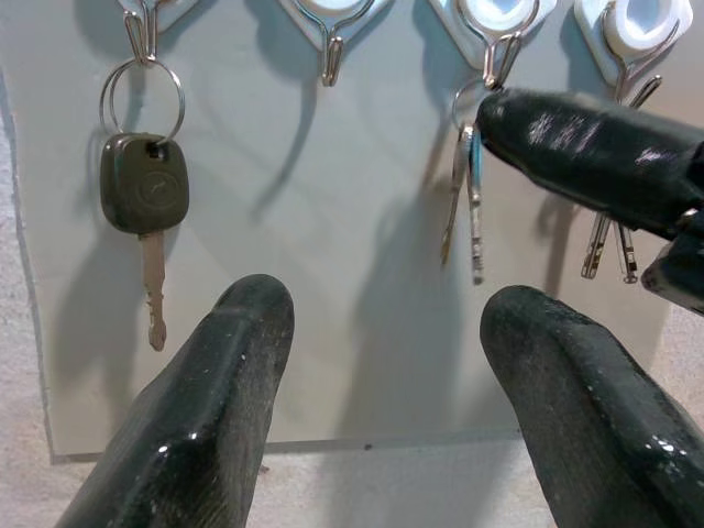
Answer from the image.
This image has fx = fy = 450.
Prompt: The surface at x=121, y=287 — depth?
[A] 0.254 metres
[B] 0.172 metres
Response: [B] 0.172 metres

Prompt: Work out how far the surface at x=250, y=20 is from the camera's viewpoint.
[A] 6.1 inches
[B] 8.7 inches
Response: [A] 6.1 inches

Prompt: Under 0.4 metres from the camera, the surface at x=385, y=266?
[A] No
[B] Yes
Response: [B] Yes

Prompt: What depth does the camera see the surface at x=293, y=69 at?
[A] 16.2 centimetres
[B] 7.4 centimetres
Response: [A] 16.2 centimetres

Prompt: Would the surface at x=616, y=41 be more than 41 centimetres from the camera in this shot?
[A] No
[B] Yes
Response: [A] No

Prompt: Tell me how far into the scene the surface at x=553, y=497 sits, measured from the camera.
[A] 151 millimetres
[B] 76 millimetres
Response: [B] 76 millimetres

